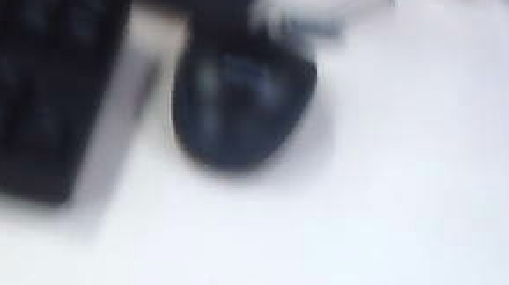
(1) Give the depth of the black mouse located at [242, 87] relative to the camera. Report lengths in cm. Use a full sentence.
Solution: Along the camera's viewing axis, the black mouse located at [242, 87] is 32.7 centimetres out.
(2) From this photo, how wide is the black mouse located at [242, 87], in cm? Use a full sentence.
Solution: The real-world width of the black mouse located at [242, 87] is close to 5.5 centimetres.
